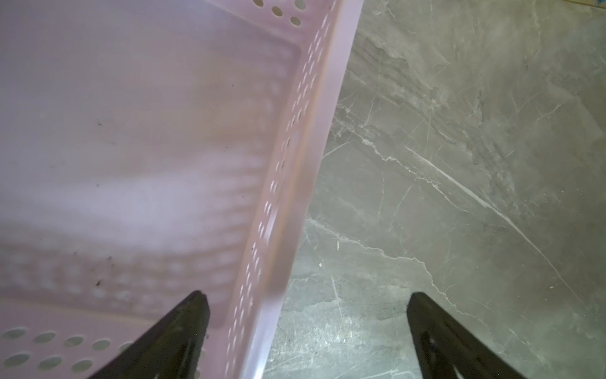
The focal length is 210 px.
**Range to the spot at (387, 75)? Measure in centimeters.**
20.7 centimeters, roughly.

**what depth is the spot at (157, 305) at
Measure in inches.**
I'd say 6.3 inches.

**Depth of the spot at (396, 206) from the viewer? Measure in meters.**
That's 0.210 meters.

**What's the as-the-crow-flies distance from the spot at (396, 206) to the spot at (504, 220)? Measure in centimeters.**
I'd say 14.5 centimeters.

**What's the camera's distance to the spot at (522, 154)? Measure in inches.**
Depth: 9.9 inches.

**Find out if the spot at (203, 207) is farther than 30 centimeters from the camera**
No.

